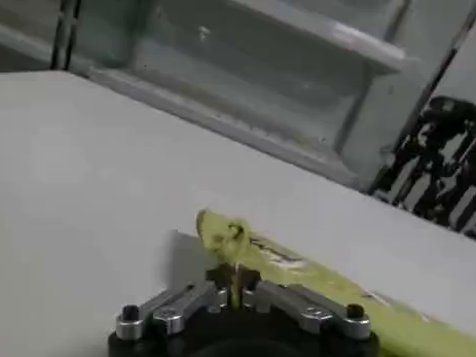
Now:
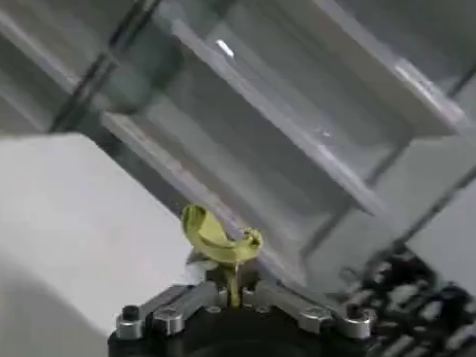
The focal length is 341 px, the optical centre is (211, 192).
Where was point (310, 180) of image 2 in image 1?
[321, 68]
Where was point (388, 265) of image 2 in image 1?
[430, 124]
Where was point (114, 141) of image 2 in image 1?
hidden
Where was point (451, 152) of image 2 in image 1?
out of view
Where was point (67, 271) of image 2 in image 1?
[72, 158]
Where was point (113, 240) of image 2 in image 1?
[118, 137]
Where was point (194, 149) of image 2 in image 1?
[193, 81]
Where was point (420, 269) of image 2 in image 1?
[467, 111]
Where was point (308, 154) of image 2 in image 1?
[307, 29]
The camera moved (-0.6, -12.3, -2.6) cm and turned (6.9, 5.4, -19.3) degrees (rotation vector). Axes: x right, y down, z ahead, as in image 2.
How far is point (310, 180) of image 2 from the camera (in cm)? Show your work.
Match in image 1: (321, 68)
Lens distortion: small
With the camera's turn undone = (321, 68) rotated by (-6.9, -5.4, 19.3) degrees = (310, 150)
Disparity in y = 150 − 180 = -30 px
Pixels from centre = 150 − 192 = -42 px
Depth = (focal length × move down − pixels from centre × move ahead) ÷ disparity = (341 × (-12.3) − (-42) × (-2.6)) ÷ (-30) = (-4194.3 − 109.2) ÷ (-30) = -4303.5 ÷ (-30) = 143.4 cm
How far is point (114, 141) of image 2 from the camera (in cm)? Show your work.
Match in image 1: hidden, so can't triangulate
Depth by eye ≈ 138.0 cm
